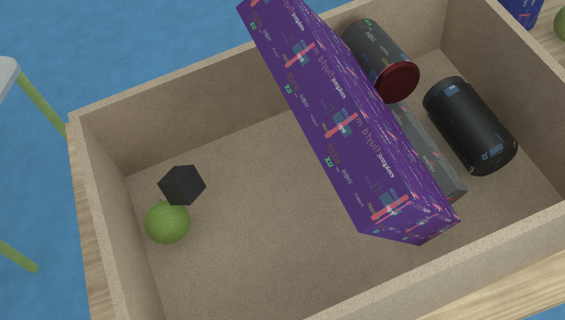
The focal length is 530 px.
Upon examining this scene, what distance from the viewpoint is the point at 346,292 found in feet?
2.338

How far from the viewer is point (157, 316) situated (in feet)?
2.244

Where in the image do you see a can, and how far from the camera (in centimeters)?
(382, 60), 67.9 centimeters

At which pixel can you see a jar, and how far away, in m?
(469, 126), 0.739 m

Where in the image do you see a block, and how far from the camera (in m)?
[181, 185], 0.711 m

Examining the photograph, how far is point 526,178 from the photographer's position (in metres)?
0.767

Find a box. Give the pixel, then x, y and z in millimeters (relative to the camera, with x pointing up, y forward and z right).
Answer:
(346, 122), at (34, 478, 58)

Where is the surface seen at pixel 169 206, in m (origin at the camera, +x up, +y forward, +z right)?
(-0.065, 0.743, -0.159)

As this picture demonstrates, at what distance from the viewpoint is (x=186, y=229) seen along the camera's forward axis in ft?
2.476

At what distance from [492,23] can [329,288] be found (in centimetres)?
43.0

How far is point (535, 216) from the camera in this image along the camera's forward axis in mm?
562

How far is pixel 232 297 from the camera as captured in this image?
728mm

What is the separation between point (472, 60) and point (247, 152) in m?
0.382

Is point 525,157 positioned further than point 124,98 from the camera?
Yes

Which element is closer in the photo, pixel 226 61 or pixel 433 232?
pixel 433 232

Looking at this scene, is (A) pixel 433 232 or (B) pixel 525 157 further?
(B) pixel 525 157

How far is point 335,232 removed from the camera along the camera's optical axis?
76.0cm

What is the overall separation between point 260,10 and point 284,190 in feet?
1.066

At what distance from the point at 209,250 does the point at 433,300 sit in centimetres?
31.8

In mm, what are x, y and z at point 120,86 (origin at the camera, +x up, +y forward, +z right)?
(260, 1877, -575)

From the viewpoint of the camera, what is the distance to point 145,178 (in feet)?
2.780
